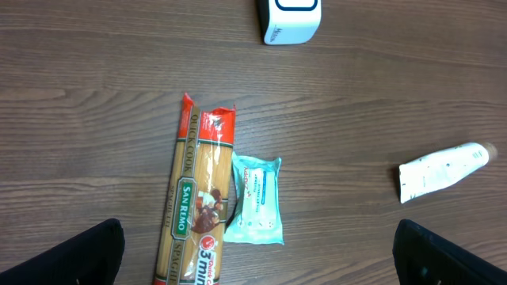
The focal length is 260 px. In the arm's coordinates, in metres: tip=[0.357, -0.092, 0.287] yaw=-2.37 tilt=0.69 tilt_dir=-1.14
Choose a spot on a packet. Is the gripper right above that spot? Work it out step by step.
Packet: at (254, 228)
Where the gripper would land: (200, 202)
Error right in the picture ~ 0.077 m
Error up in the picture ~ -0.036 m
Picture right, in the arm's axes = (cos(yaw), sin(yaw)) = (cos(-2.37), sin(-2.37)) = (-0.717, -0.697)
Picture up, in the arm's axes = (-sin(yaw), cos(yaw)) = (0.697, -0.717)
Move = error right * picture right + error up * picture up = 0.077 * (-0.717, -0.697) + (-0.036) * (0.697, -0.717) = (-0.080, -0.028) m
Target = tip + move = (0.357, -0.092) + (-0.080, -0.028) = (0.277, -0.120) m
Length of the move = sqrt((-0.080)**2 + (-0.028)**2) = 0.085 m
Lined up (within 0.02 m)? 0.085 >= 0.02, so no
